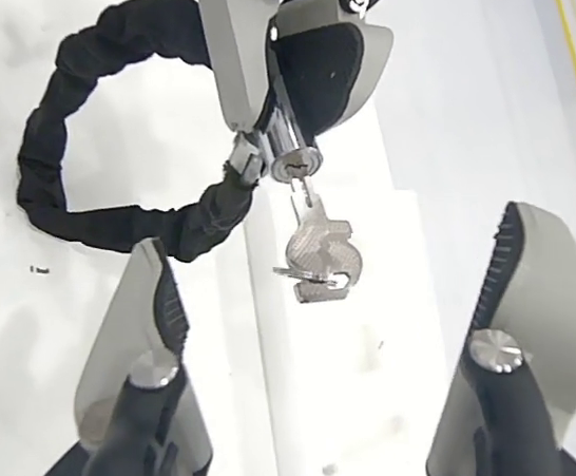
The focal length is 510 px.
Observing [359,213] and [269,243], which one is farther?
[359,213]

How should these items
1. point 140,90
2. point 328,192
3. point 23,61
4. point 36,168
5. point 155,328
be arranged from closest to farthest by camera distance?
point 155,328, point 36,168, point 23,61, point 140,90, point 328,192

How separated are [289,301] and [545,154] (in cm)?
223.4

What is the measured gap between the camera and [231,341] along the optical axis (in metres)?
0.435

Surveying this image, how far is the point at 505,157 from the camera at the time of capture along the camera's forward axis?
2008mm

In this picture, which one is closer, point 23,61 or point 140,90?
point 23,61

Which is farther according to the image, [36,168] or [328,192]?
[328,192]

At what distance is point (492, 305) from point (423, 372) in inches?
18.09

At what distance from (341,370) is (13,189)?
0.297 m

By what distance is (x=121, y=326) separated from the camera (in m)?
0.107

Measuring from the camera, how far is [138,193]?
411mm

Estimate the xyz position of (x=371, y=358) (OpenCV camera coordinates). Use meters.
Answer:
(0.077, 0.118, 0.484)

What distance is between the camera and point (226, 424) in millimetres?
418

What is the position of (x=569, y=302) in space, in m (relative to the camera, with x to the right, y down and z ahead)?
(0.051, 0.012, 0.087)

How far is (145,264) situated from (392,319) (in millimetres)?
423

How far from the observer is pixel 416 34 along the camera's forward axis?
176.4 centimetres

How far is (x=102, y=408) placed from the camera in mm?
94

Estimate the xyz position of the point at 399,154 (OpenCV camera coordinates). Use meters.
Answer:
(0.339, -0.261, 1.574)

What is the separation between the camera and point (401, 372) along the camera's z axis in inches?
19.77

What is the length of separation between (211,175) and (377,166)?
8.24 inches

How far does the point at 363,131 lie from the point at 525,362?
0.512 metres

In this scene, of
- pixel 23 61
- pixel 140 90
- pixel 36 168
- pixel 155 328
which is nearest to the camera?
pixel 155 328

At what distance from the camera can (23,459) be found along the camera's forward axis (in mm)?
335
